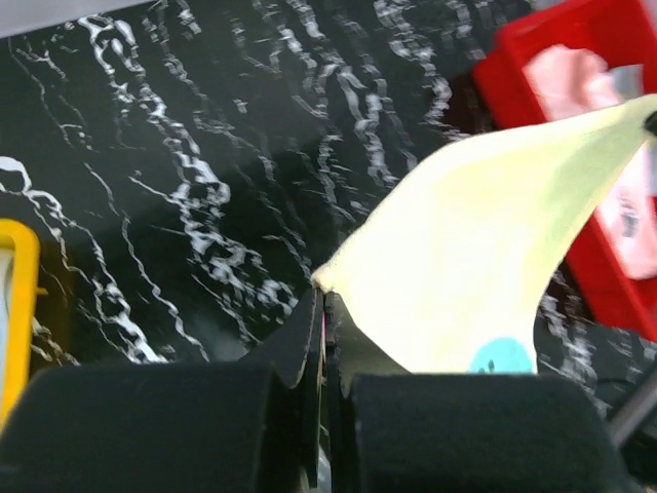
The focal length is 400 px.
- the spot at (x=133, y=286) distance to camera (mm): 366
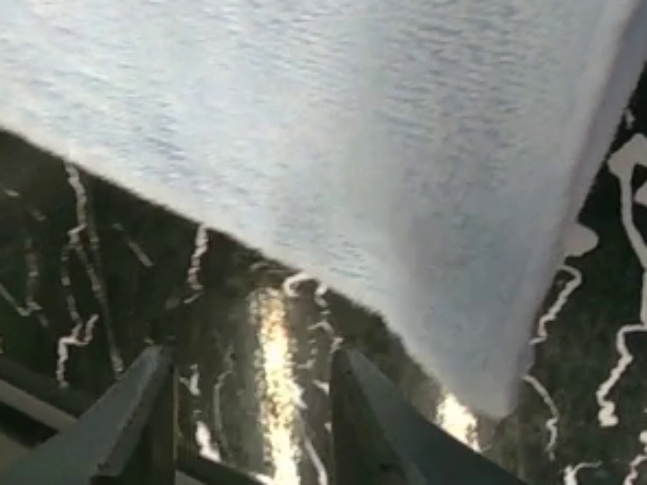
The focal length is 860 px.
- the spot at (x=345, y=183) distance to camera (mm): 175
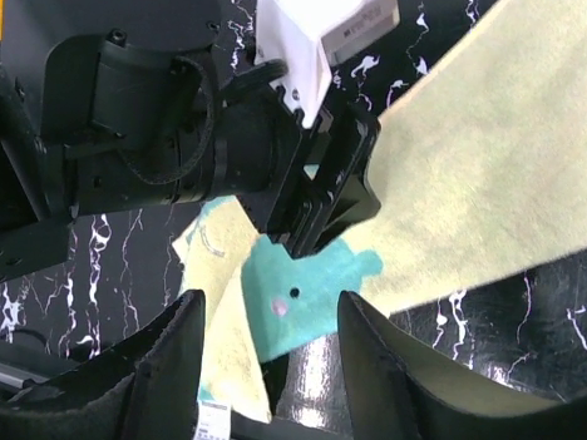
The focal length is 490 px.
- the spot at (x=350, y=199) distance to camera (mm): 303
